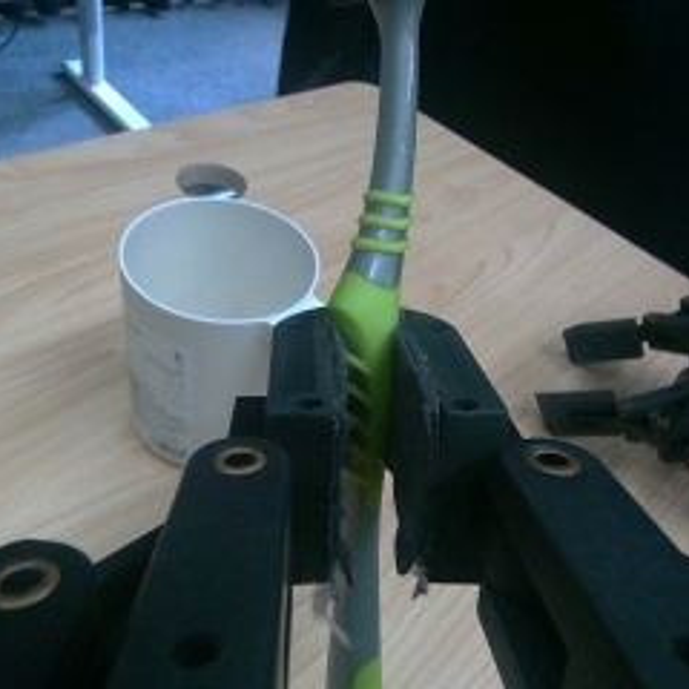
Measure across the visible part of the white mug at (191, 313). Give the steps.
Actual span ≈ 9.1 cm
Edges: (132, 384), (277, 213)
Apparent span = sqrt((277 - 132)^2 + (384 - 213)^2) = 224 px
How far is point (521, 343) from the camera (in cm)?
38.2
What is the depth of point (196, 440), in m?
0.260
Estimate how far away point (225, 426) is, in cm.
25.5
